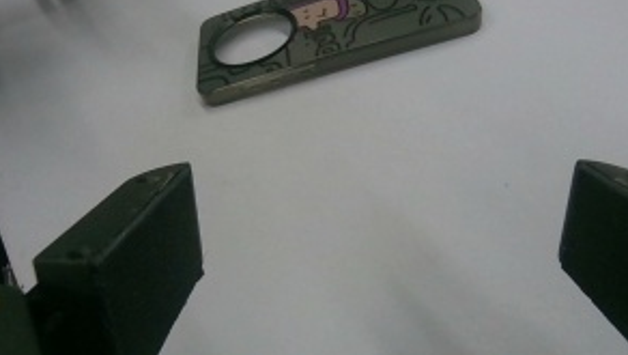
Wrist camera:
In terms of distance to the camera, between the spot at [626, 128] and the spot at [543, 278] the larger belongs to the spot at [626, 128].
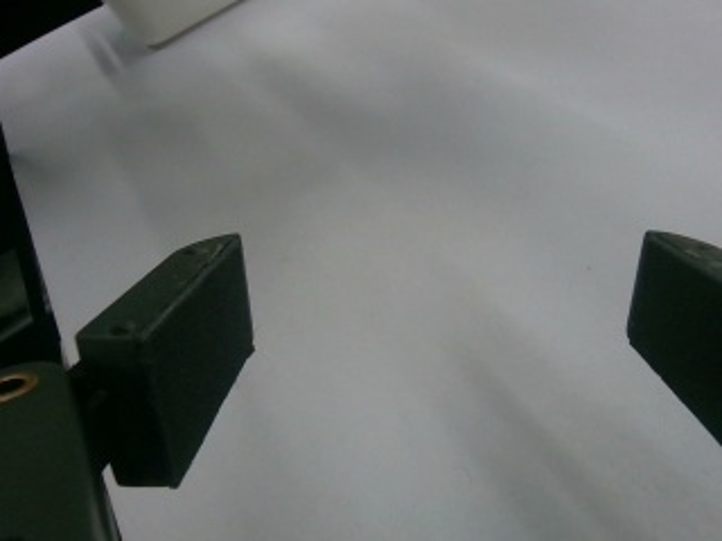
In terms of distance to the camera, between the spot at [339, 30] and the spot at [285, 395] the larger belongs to the spot at [339, 30].
